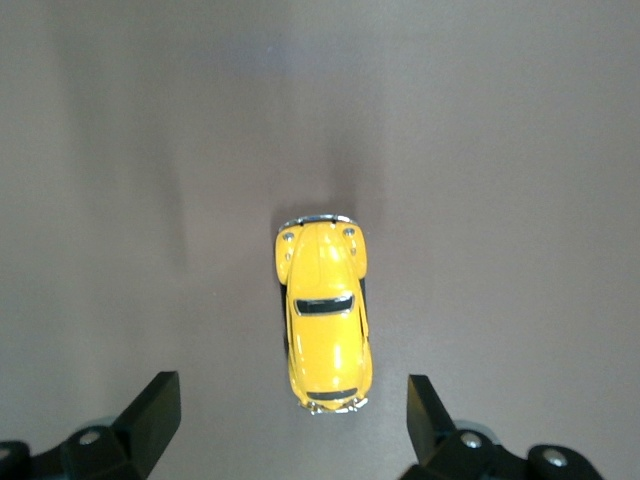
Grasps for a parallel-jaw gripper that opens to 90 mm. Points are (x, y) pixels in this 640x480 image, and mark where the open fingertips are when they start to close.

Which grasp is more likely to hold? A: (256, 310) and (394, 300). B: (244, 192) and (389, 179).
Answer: A

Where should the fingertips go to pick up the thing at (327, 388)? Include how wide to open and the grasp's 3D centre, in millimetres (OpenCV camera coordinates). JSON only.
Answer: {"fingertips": [[269, 314], [381, 305]], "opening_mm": 63, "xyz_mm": [2, 38, 216]}

